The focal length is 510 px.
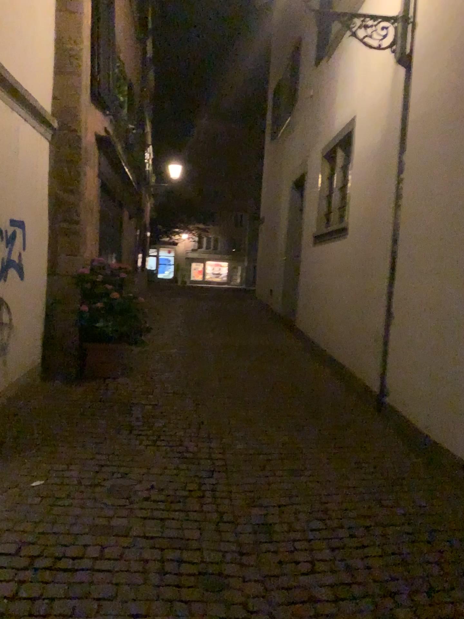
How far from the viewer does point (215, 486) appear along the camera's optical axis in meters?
3.41

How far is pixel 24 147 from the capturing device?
4.51m

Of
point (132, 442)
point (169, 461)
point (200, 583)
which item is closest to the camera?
point (200, 583)

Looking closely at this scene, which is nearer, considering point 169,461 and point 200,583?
point 200,583

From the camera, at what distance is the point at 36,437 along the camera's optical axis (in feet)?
12.8

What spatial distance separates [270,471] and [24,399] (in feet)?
7.95

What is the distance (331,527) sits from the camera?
2.95 m

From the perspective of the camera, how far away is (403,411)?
4.39 meters

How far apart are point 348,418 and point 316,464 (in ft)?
3.57

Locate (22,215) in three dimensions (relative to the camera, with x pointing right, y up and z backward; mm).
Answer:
(-1907, 797, -4691)

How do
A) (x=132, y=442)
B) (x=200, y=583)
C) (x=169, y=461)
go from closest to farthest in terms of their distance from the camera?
(x=200, y=583) < (x=169, y=461) < (x=132, y=442)

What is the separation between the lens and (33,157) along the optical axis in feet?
15.1

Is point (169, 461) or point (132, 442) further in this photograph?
point (132, 442)

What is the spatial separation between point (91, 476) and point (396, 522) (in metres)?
1.93

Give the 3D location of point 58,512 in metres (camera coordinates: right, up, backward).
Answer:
(-0.98, -1.19, -2.92)

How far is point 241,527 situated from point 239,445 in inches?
47.4

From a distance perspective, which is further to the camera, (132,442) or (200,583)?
(132,442)

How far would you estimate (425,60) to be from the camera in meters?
4.04

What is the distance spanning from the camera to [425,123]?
4.06 m

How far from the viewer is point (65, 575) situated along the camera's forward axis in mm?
2404

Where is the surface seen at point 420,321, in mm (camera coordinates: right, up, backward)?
(1522, -152, -4137)

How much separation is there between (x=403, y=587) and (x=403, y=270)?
8.45 feet

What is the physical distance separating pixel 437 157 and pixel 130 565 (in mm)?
3548
